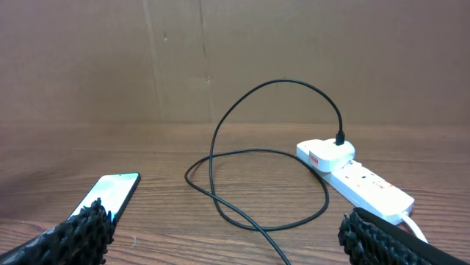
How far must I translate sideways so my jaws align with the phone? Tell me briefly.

About 20.5 centimetres to the left, I think.

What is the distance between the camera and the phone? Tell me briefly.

About 40.3 centimetres from the camera.

